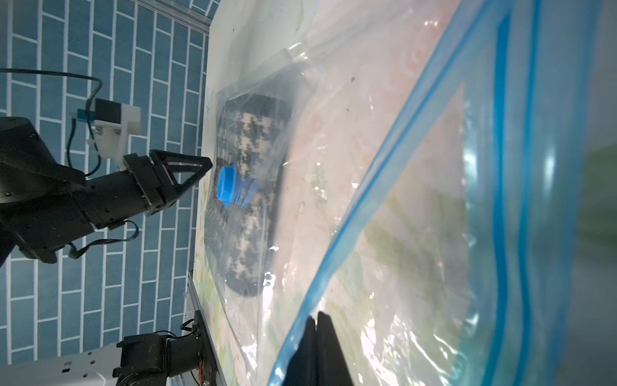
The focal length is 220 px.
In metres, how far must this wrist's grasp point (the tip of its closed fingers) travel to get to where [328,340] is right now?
0.021

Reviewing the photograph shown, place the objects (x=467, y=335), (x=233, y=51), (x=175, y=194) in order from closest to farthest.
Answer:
(x=467, y=335) → (x=175, y=194) → (x=233, y=51)

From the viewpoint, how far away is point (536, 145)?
0.261 ft

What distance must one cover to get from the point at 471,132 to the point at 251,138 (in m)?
0.190

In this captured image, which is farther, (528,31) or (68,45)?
(68,45)

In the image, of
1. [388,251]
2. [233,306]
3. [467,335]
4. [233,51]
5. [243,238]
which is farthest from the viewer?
[233,51]

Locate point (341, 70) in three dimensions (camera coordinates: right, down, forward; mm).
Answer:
(23, -91, 165)

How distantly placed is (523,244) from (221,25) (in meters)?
0.629

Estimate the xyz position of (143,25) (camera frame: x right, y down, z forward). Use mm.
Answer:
(-439, -424, 568)

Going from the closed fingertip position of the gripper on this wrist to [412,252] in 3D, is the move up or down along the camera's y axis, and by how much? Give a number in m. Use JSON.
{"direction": "up", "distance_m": 0.024}

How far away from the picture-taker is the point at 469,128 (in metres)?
0.097

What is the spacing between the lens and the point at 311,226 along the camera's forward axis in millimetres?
187

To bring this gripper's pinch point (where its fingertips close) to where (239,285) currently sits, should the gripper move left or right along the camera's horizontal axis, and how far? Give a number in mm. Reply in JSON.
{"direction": "left", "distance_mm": 79}

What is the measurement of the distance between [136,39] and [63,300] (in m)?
0.660

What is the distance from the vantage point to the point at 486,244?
0.090 m

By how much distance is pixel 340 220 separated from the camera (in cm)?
15.9

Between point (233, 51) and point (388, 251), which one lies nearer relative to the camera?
point (388, 251)

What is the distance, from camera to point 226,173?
242 millimetres

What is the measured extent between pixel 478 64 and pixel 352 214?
0.096 m

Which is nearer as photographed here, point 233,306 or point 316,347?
point 316,347

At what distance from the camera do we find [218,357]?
0.402 metres

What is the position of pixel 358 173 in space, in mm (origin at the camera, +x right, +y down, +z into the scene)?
(33, -16, 147)

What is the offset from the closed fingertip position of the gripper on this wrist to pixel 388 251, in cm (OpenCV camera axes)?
(4.5, -2.2, 3.1)

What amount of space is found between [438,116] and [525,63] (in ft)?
0.107

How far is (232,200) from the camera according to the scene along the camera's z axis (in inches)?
9.67

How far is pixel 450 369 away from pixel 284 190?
174mm

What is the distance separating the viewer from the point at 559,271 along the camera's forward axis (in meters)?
0.074
